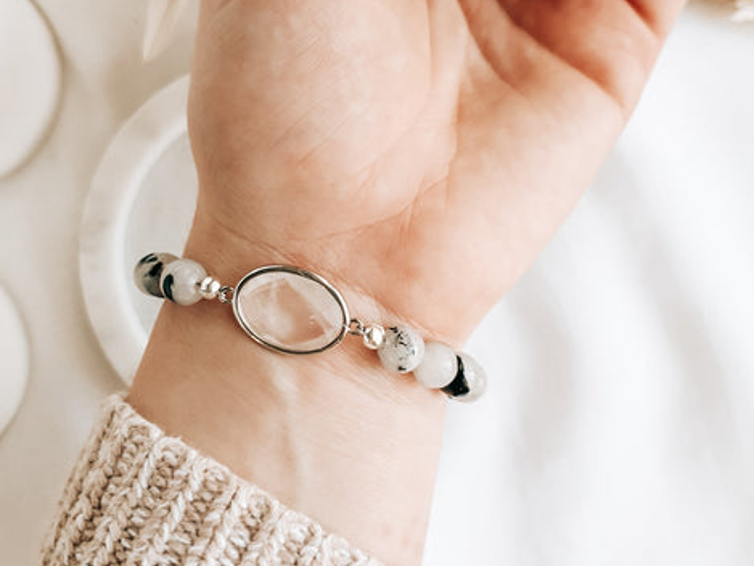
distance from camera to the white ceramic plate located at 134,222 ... 0.274 metres
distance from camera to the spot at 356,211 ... 0.233 metres
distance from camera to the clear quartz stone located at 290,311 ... 0.226 metres
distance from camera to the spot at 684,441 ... 0.272 metres
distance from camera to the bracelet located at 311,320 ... 0.226 metres
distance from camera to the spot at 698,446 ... 0.271 metres
